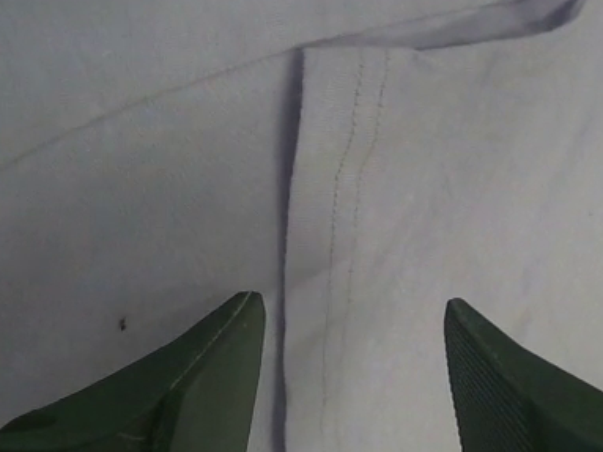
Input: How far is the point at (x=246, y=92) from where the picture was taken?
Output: 146mm
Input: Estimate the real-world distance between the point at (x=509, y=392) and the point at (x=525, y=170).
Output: 129mm
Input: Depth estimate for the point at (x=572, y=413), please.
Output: 76mm
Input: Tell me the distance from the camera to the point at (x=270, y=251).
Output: 164mm
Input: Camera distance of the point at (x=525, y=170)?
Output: 199mm
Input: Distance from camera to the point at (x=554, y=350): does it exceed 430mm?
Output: no
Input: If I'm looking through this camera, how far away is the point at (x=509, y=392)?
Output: 85mm
